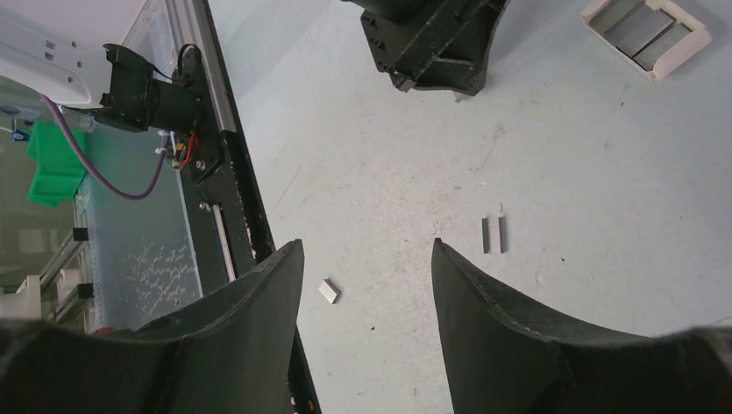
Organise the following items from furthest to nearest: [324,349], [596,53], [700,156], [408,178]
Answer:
[324,349] → [408,178] → [596,53] → [700,156]

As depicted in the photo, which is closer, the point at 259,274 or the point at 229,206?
the point at 259,274

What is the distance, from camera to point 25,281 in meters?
0.930

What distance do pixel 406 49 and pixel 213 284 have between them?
0.408 metres

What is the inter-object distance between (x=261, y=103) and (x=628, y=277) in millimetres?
404

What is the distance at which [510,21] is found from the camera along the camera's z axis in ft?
0.907

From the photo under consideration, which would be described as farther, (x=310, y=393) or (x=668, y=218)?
(x=310, y=393)

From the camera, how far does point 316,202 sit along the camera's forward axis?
39.0 centimetres

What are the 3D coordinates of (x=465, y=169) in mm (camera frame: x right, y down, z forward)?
(77, -29, 292)

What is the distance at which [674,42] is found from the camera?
21.0 cm

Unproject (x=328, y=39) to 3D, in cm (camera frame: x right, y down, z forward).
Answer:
(-3.9, -17.5, 39.4)

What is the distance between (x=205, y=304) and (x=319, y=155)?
1.028ft

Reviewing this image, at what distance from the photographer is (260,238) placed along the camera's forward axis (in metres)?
0.454

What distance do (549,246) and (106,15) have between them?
0.834 meters

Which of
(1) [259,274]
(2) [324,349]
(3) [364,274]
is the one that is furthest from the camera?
(2) [324,349]

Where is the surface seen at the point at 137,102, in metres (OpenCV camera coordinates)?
(-0.272, -0.125, 0.449)

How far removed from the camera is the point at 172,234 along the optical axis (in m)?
0.564

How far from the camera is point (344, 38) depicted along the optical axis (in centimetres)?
38.0

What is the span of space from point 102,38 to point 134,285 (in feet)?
1.580

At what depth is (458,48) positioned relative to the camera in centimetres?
22.9

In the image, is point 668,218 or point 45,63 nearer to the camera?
point 668,218

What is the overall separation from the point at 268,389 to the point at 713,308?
0.235 metres

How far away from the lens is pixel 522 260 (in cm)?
26.1
